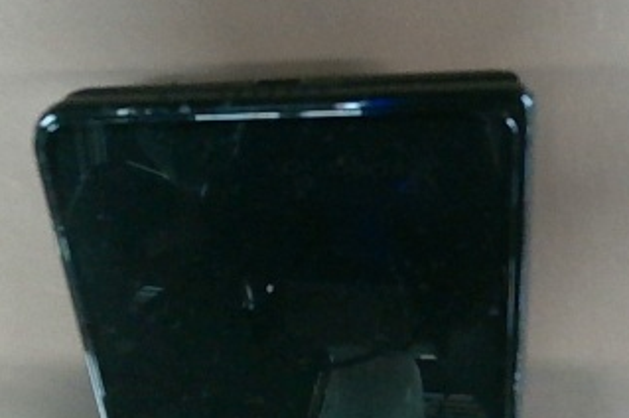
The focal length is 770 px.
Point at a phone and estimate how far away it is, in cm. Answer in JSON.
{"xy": [292, 251], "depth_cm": 11.5}
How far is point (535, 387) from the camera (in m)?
0.157
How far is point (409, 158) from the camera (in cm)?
10.8
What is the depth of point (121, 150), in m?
0.111
